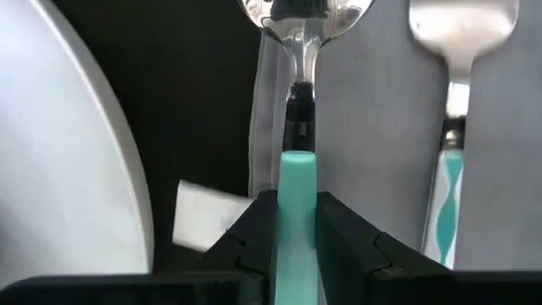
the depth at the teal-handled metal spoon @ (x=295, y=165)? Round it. 10 cm
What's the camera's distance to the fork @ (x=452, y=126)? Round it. 10 cm
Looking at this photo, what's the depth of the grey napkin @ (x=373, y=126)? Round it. 11 cm
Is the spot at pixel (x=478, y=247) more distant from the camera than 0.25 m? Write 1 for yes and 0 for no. 0
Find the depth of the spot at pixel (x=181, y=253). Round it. 14 cm
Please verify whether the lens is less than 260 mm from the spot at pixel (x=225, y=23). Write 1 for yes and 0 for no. 1
